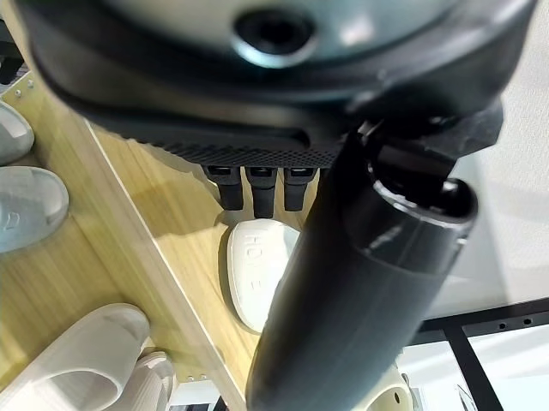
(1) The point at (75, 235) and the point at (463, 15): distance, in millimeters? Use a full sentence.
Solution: The 3D distance between the point at (75, 235) and the point at (463, 15) comes to 460 millimeters.
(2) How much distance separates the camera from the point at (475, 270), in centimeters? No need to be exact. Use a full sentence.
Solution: From the viewpoint of this photo, the point at (475, 270) is 37 centimeters away.
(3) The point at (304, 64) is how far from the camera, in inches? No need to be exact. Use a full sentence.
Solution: The point at (304, 64) appears at a camera distance of 2 inches.
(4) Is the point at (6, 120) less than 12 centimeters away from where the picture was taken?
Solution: no
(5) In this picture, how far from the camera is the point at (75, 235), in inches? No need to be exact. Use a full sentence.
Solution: From where the picture was taken, the point at (75, 235) is about 14 inches away.
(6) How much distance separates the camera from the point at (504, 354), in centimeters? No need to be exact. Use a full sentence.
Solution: The depth of the point at (504, 354) is 44 centimeters.
